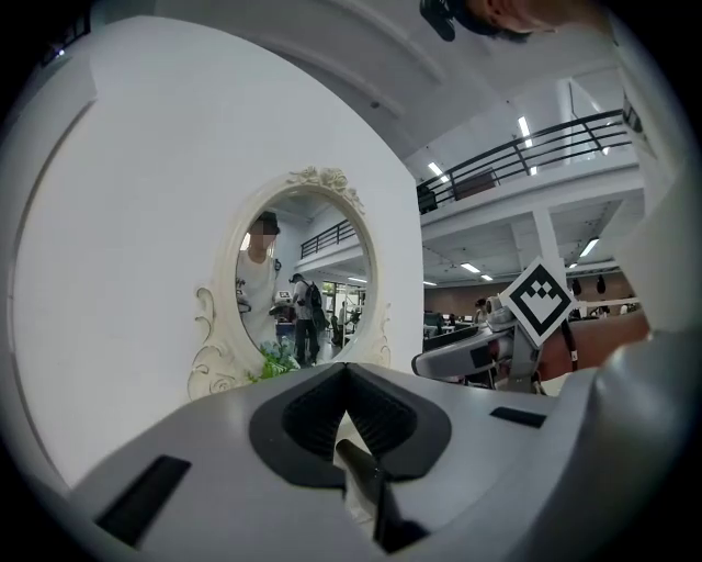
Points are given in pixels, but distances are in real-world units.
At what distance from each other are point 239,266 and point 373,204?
1.808 feet

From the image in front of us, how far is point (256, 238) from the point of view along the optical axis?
15.04 inches

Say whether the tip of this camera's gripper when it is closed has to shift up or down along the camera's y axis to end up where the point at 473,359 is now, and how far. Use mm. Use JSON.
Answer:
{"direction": "down", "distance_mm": 24}

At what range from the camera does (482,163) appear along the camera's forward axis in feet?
7.69

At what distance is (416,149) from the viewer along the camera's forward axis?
358.7 centimetres

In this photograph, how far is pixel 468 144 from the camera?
307.7 cm

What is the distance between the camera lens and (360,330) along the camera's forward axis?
57.4 centimetres

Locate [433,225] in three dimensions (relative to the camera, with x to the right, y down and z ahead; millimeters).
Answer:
(1607, -1035, 2819)

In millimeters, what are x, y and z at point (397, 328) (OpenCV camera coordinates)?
(214, 209, 683)

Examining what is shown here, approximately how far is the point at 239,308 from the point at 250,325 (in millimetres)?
48

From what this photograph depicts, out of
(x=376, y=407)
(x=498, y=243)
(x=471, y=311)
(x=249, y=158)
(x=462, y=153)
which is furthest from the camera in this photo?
(x=471, y=311)

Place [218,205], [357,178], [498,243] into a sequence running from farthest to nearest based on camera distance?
[498,243]
[357,178]
[218,205]

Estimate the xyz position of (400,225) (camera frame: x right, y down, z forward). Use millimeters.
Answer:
(267, -279, 792)

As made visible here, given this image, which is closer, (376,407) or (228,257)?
(376,407)

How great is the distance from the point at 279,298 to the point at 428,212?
3299mm

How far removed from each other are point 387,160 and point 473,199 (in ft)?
7.36

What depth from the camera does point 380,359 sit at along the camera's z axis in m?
0.60

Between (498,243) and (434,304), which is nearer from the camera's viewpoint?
(498,243)

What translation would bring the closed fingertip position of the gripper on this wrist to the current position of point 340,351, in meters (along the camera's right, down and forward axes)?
(-0.033, 0.182, 0.410)

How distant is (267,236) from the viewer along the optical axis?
0.41 meters

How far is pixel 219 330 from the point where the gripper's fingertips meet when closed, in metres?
0.36

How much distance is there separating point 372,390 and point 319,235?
50.2cm

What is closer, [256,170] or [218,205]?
[218,205]

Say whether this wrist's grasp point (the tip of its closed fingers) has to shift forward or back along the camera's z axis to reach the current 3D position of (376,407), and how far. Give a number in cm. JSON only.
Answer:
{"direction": "back", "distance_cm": 3.9}

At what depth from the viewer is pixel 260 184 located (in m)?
0.38

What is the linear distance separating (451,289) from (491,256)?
2297 mm

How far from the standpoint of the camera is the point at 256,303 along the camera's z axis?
0.38 meters
